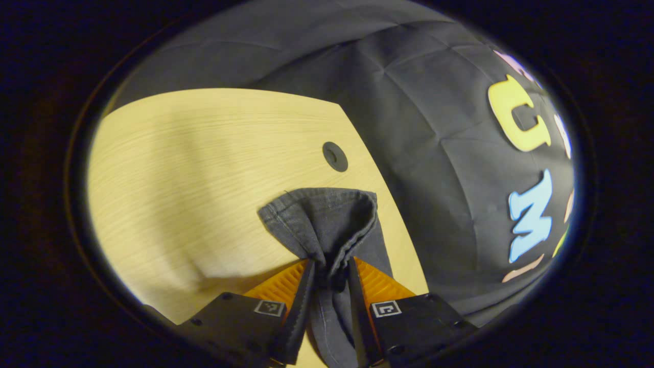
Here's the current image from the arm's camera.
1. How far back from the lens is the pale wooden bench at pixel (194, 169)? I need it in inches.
The camera is 4 in from the pale wooden bench at pixel (194, 169).
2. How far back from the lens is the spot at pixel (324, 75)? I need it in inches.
The camera is 22 in from the spot at pixel (324, 75).
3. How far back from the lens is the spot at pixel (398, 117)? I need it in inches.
The camera is 19 in from the spot at pixel (398, 117).
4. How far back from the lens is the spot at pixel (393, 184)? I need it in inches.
The camera is 21 in from the spot at pixel (393, 184).
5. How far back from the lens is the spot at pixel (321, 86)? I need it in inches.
The camera is 24 in from the spot at pixel (321, 86).
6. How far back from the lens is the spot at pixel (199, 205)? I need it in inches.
The camera is 4 in from the spot at pixel (199, 205).
